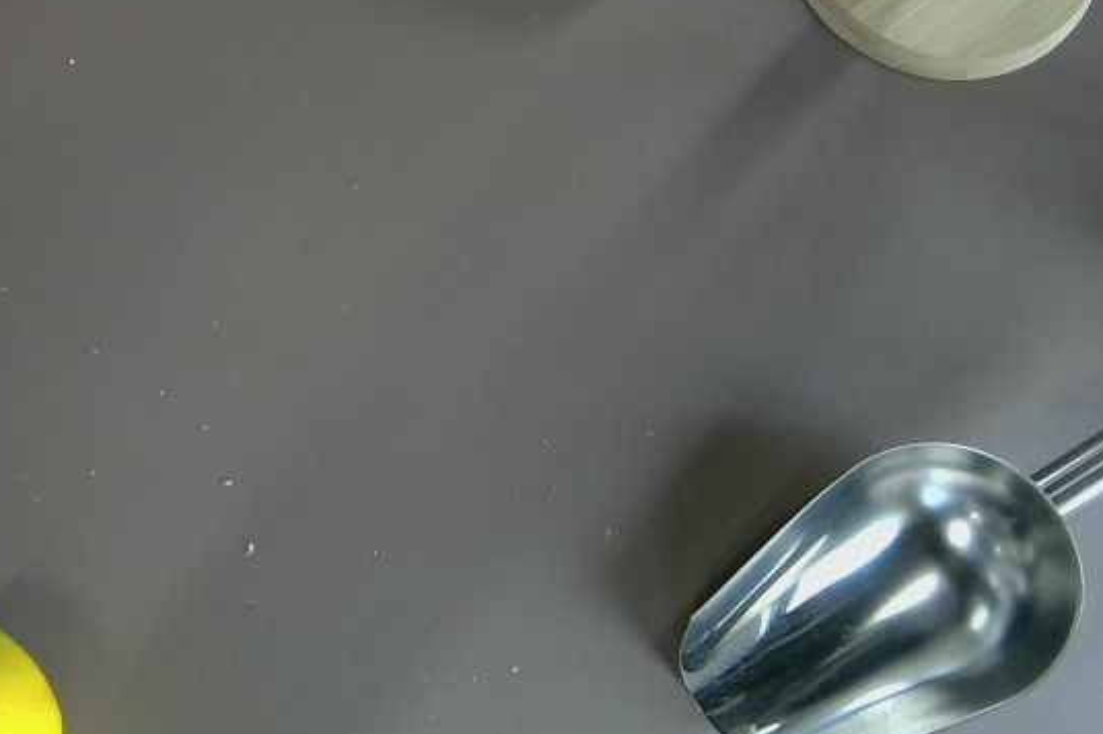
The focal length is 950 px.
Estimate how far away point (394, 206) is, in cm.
40.5
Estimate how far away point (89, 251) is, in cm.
39.5
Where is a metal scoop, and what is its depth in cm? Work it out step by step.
Position in the image: (914, 599)
Endpoints: (891, 451), (989, 708)
Span in pixels = √((989 - 891)² + (708 - 451)²) = 275 px
Physical span ≈ 9.7 cm
Depth = focal length × physical span / span in pixels = 950 × 9.7 / 275 = 33.5 cm
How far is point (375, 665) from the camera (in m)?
0.366
